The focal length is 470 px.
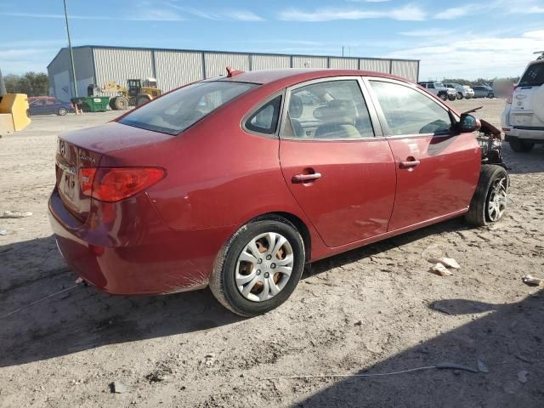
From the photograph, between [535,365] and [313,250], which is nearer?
[535,365]

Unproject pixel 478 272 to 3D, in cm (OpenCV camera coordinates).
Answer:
(174, 58, 392)

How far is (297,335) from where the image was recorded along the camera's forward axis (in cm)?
303

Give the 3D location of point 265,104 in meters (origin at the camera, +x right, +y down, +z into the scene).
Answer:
(-0.04, -0.68, 3.19)

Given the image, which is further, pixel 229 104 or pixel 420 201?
pixel 420 201

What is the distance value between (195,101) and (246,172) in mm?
879

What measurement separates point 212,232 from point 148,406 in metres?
1.02

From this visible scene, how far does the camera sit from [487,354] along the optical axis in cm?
277

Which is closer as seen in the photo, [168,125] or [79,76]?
[168,125]

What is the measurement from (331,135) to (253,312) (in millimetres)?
1405

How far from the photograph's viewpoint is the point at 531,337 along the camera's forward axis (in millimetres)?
2932

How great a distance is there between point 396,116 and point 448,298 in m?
1.54

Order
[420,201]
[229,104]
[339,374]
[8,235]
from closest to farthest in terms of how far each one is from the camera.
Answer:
[339,374] → [229,104] → [420,201] → [8,235]

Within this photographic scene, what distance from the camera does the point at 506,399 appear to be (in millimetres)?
2398

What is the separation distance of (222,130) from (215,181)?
1.18 feet

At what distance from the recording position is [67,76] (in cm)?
5372

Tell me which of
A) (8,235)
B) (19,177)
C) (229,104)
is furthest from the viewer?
(19,177)

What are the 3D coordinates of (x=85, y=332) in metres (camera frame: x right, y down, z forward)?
(-1.24, 0.86, 3.10)

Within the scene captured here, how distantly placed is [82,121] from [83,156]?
82.1ft

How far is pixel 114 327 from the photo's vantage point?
10.4 feet

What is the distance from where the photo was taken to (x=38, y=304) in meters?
3.47

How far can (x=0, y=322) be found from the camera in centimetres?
323

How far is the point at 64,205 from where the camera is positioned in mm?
3180
